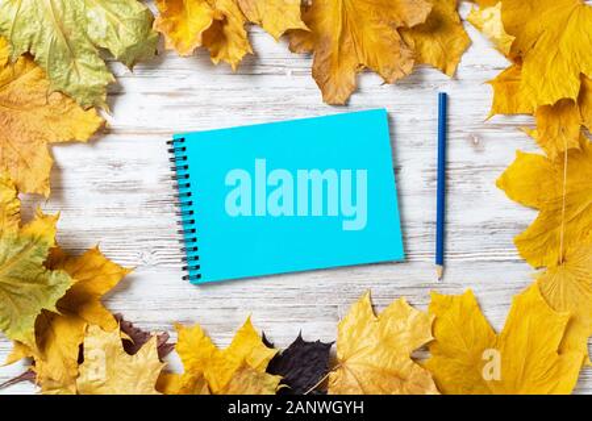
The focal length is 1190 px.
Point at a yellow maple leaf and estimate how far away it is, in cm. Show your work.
Location: (503, 350)
Endpoints: (433, 341), (582, 358)
Span in the image = √((582 - 433)² + (358 - 341)²) = 150 px
True span ≈ 13.9 cm
Distance = focal length · true span / span in the image = 1190 · 13.9 / 150 = 110.3 cm
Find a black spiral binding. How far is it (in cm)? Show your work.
Location: (184, 209)
Endpoints: (176, 138), (194, 282)
Span in the image = √((194 - 176)² + (282 - 138)²) = 145 px
True span ≈ 13.6 cm
Distance = focal length · true span / span in the image = 1190 · 13.6 / 145 = 111.6 cm
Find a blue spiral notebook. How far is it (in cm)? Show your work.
Location: (287, 196)
Endpoints: (179, 212), (395, 186)
Span in the image = √((395 - 179)² + (212 - 186)²) = 218 px
True span ≈ 20.4 cm
Distance = focal length · true span / span in the image = 1190 · 20.4 / 218 = 111.4 cm
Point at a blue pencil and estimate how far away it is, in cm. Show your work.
Location: (441, 184)
Endpoints: (440, 279), (442, 92)
Span in the image = √((442 - 440)² + (279 - 92)²) = 187 px
True span ≈ 17.6 cm
Distance = focal length · true span / span in the image = 1190 · 17.6 / 187 = 112.0 cm
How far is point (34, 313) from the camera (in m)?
1.089
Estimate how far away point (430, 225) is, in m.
1.127
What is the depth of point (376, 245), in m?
1.121
